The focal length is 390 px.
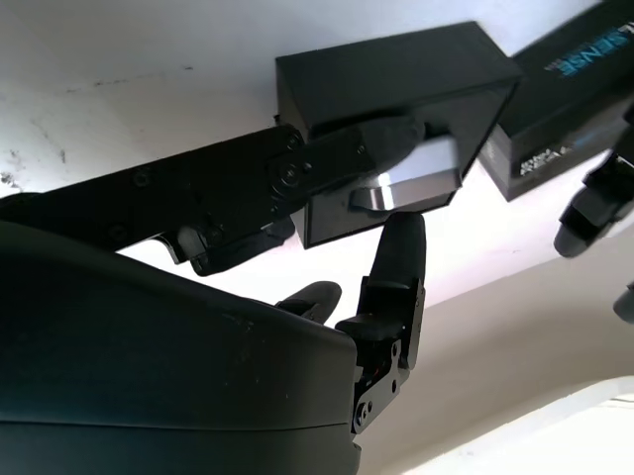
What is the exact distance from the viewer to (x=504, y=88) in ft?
0.48

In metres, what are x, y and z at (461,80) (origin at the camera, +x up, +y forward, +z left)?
(0.059, 0.144, -0.050)

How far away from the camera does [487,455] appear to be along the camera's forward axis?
0.85m

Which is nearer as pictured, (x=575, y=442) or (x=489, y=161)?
(x=489, y=161)

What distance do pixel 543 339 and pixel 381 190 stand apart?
1075 millimetres

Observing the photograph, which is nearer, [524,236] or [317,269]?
[317,269]

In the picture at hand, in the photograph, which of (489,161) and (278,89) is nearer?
(278,89)

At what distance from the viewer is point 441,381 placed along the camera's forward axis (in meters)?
0.97

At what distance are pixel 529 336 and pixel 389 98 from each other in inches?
42.58

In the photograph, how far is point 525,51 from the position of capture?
0.19 m

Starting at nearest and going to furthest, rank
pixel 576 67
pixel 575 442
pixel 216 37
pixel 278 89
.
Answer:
pixel 216 37 → pixel 278 89 → pixel 576 67 → pixel 575 442

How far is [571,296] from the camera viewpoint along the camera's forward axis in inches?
40.69

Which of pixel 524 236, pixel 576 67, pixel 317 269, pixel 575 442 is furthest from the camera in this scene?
pixel 575 442

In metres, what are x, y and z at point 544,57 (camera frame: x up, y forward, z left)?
(0.087, 0.186, -0.105)

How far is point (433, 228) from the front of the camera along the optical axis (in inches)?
14.54

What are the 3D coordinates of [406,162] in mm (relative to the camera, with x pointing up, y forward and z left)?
(30, 152, -32)

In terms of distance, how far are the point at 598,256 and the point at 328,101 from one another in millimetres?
1115

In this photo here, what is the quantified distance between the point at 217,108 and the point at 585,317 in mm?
1171

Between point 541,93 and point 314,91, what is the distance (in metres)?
0.12

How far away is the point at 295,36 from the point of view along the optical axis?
0.14 meters

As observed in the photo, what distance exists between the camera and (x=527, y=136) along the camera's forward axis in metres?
0.19

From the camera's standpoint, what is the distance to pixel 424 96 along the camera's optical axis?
0.14 m

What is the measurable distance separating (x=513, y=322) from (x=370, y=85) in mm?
1057
